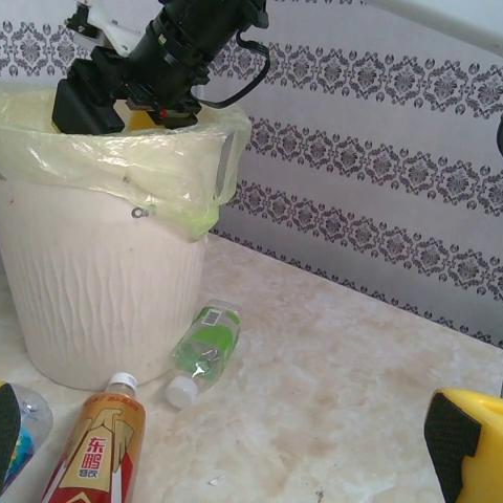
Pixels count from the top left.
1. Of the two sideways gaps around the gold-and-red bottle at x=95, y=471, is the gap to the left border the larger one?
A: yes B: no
B: no
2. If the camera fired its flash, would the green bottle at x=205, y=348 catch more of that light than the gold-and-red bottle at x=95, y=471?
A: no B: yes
A: no
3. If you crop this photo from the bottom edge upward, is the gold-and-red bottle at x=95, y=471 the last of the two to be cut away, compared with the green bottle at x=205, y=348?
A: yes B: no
B: no
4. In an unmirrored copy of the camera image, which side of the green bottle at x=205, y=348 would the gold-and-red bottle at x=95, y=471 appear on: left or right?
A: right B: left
B: left
